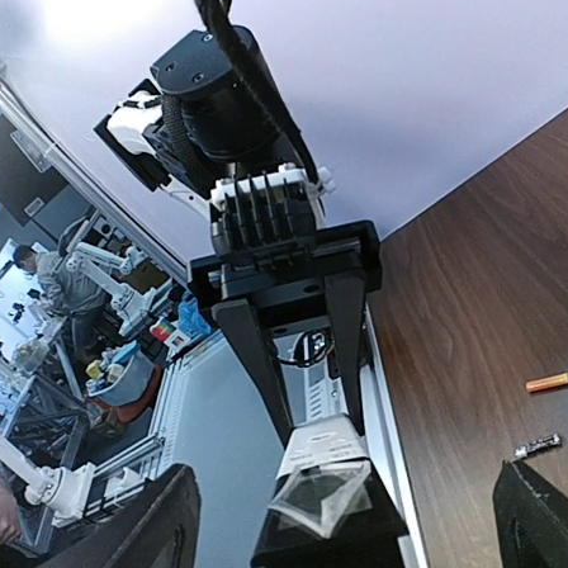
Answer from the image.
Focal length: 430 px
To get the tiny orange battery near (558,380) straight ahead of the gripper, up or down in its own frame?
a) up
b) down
b
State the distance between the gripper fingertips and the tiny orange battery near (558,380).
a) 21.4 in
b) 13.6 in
b
